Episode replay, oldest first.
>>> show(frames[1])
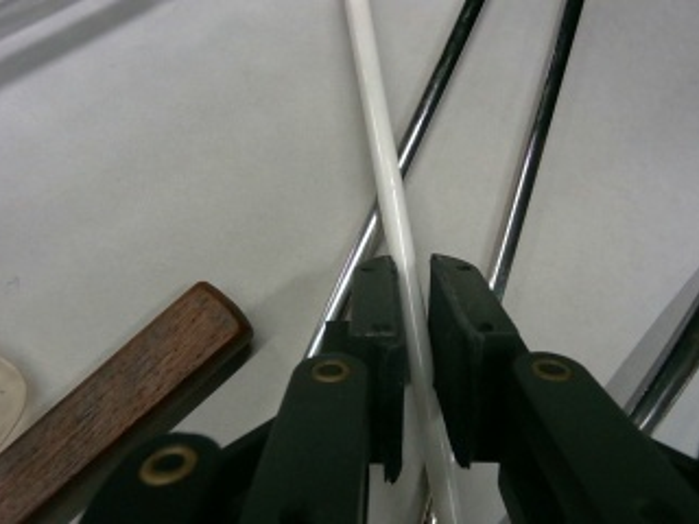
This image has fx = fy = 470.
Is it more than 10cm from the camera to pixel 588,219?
Yep.
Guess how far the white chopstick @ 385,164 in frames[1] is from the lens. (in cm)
12.2cm.
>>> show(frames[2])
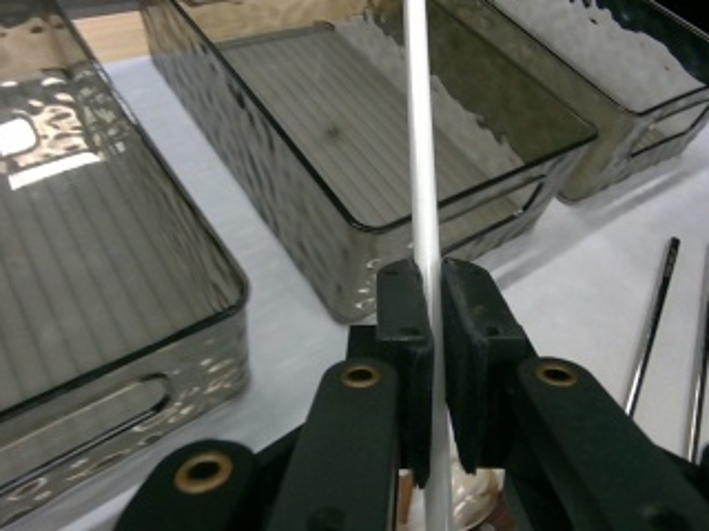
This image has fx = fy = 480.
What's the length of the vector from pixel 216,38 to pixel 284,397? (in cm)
28.3cm.
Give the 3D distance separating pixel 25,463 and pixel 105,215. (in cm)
13.4cm.
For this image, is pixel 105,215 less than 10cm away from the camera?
Nope.
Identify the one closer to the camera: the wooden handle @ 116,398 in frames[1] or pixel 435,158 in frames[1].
The wooden handle @ 116,398 in frames[1].
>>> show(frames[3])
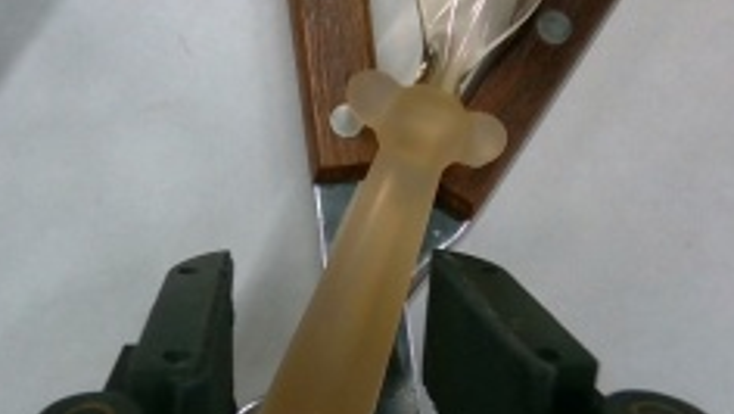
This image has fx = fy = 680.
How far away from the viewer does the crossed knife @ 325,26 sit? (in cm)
12.1cm.
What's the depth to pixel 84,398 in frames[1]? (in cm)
9.1cm.
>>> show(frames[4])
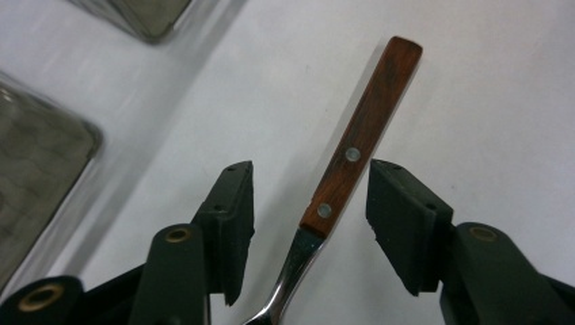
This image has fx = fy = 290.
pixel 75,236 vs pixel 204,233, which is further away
Pixel 75,236.
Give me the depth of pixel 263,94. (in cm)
14.1cm.
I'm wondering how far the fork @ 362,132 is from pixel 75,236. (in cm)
13.7cm.
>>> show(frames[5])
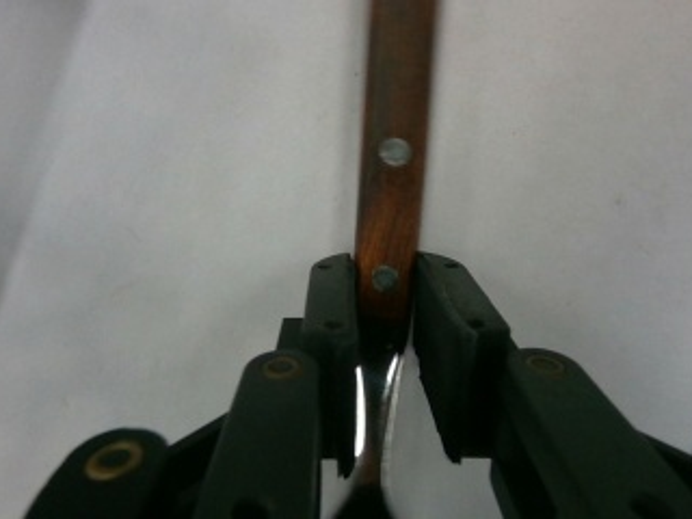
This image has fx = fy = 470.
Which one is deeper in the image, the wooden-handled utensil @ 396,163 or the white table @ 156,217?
The white table.
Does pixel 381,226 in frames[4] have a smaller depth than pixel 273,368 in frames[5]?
Nope.
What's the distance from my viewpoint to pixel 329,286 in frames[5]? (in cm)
8.4cm.
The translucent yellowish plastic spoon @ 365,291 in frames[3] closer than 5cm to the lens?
Nope.
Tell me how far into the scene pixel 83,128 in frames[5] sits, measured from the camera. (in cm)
10.9cm.
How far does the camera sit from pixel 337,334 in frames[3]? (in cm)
10.6cm.
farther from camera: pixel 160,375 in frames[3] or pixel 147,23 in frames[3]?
Pixel 147,23 in frames[3].
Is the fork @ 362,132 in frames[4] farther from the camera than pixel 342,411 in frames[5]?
Yep.
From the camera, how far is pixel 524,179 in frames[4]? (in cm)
13.1cm.
